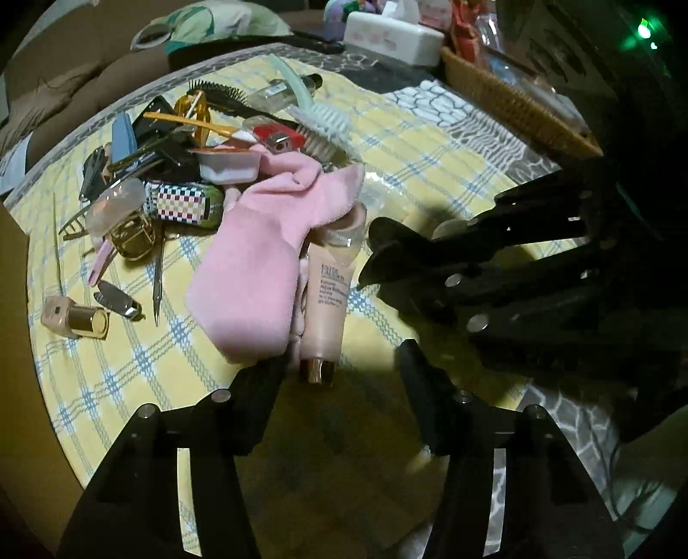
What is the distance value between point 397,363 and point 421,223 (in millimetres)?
96

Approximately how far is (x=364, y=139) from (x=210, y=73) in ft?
1.068

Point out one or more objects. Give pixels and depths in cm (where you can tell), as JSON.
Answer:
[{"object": "yellow checked cloth", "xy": [408, 164], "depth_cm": 20.3}, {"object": "pale pink cosmetic tube", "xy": [327, 301], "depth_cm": 12.7}, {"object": "black hairbrush", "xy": [222, 92], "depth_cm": 21.9}, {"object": "wicker basket", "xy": [516, 98], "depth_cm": 22.1}, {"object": "checkered case", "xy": [179, 202], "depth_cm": 13.0}, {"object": "gold-capped bottle", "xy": [75, 317]}]

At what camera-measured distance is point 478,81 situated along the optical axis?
9.77 inches

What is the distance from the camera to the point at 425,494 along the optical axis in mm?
94

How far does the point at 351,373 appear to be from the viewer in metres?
0.123

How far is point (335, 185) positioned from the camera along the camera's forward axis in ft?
0.434

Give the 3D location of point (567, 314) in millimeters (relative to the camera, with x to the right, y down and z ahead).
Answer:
(58, 10, 49)

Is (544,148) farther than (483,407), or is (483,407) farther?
(544,148)

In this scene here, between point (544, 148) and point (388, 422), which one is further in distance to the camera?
point (544, 148)

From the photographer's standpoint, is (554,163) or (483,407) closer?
(483,407)

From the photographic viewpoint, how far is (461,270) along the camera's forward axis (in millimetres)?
98

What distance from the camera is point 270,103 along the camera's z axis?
21.5 centimetres

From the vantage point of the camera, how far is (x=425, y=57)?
32.0 centimetres

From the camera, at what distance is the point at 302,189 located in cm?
13.7

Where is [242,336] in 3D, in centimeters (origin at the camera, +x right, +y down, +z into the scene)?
(-3.6, 2.1, 9.0)

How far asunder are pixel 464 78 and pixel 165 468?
0.462 m

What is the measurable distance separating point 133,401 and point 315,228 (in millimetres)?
142
